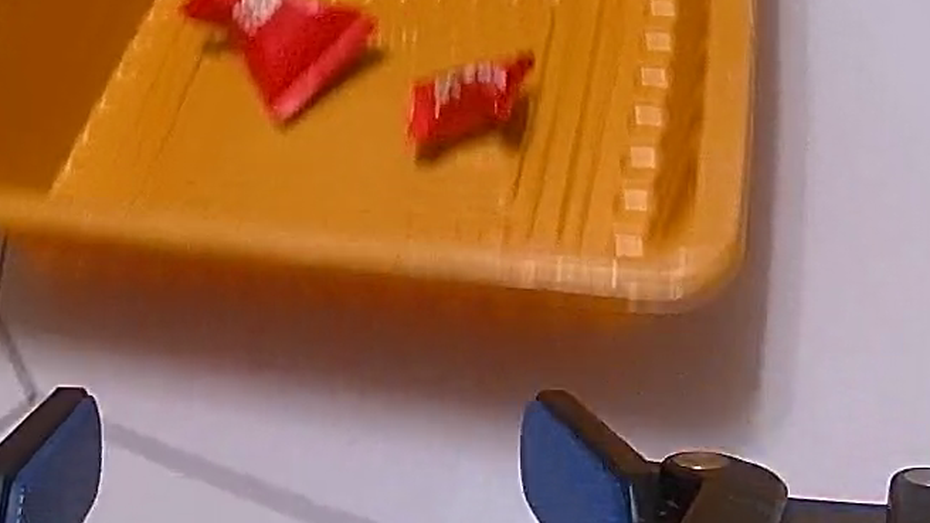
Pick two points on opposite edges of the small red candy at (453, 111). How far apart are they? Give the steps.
Actual size ≈ 4.0 cm
Edge pixels: (409, 123), (528, 91)
Apparent size = √((528 − 409)² + (123 − 91)²) = 123 px
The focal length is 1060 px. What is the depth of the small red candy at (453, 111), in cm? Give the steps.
Depth = focal length × actual size ÷ apparent size = 1060 × 4.0 ÷ 123 = 34.5 cm
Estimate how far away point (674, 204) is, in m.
0.266
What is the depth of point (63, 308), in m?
0.357
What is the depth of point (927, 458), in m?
0.229
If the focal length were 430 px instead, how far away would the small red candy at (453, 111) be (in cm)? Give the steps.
Depth = focal length × actual size ÷ apparent size = 430 × 4.0 ÷ 123 = 14.0 cm
